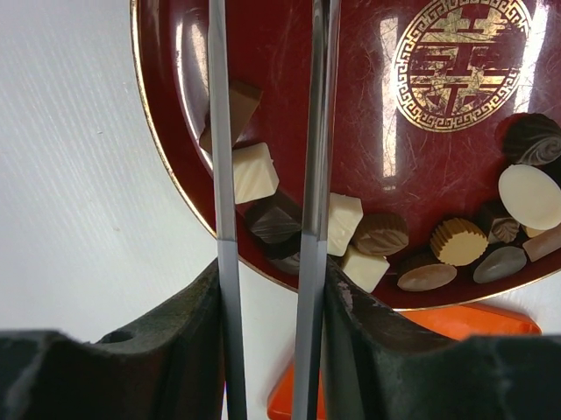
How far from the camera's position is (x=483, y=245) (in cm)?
22.9

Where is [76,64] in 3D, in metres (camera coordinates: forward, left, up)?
(0.175, 0.095, 0.068)

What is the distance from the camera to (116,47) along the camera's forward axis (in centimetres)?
17.2

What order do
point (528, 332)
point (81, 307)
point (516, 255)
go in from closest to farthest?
1. point (516, 255)
2. point (81, 307)
3. point (528, 332)

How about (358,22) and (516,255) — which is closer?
(358,22)

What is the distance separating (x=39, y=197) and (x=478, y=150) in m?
0.25

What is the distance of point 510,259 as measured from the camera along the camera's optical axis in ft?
0.79

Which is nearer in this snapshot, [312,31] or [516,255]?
[312,31]

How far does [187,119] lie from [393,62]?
104mm

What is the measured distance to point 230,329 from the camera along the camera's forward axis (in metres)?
0.12

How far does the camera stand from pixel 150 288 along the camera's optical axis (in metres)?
0.26

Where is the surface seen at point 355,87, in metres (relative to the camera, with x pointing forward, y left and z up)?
(0.188, -0.037, 0.061)

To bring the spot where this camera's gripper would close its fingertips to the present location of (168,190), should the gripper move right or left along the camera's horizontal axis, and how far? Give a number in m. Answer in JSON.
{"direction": "left", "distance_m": 0.061}

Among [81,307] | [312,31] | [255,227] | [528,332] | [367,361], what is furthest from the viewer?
[528,332]

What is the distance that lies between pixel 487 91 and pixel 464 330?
19.6 cm

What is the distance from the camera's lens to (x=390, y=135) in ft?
0.67

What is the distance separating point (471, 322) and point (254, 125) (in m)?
0.23

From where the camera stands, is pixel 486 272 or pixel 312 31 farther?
pixel 486 272

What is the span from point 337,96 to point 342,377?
5.65 inches

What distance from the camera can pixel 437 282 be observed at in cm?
24.6

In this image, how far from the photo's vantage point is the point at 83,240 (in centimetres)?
23.0

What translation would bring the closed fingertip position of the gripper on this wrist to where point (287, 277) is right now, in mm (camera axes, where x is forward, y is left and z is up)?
(77, -7, -21)

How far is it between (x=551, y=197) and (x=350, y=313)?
7.16 inches

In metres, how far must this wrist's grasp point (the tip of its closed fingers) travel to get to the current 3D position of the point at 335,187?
0.08

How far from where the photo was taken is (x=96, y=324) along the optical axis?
0.27 m

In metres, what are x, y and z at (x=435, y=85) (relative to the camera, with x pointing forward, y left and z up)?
(0.190, -0.078, 0.063)

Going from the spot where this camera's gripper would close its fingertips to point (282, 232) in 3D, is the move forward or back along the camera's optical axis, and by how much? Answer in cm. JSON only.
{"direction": "forward", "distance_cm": 6.6}
